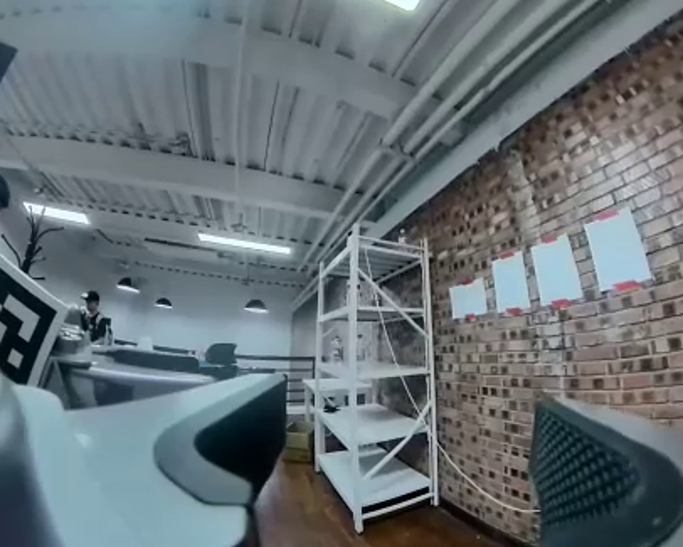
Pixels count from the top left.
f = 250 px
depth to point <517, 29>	70 cm.
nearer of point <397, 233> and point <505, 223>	Point <505, 223>.
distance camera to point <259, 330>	566 cm.
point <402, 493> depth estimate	137 cm.
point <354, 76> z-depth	140 cm.
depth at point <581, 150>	75 cm.
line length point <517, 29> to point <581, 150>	67 cm.
